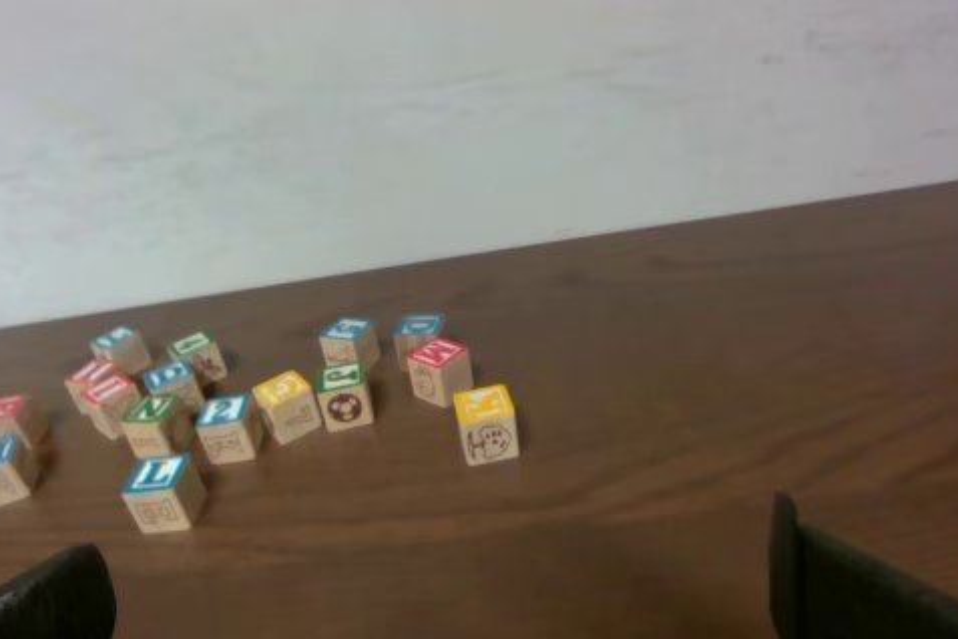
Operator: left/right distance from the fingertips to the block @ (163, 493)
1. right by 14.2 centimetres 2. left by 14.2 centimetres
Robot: 2
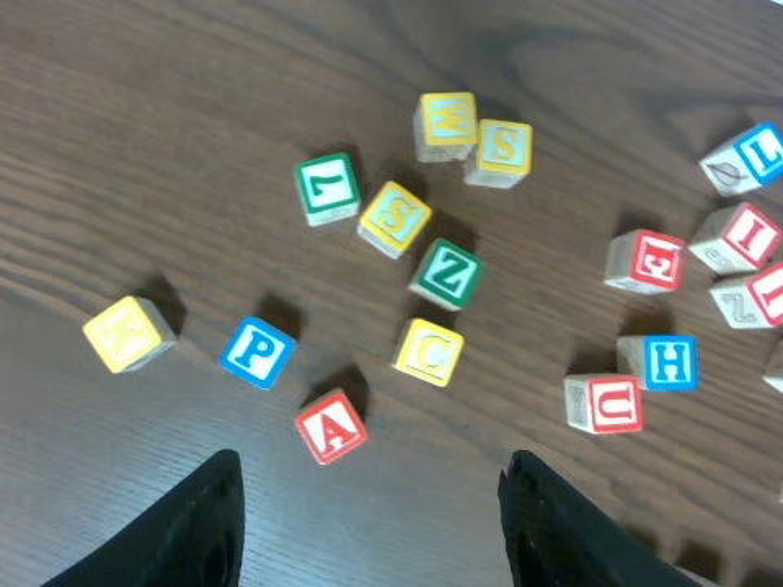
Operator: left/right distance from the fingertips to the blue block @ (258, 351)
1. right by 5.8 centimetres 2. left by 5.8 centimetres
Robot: 2
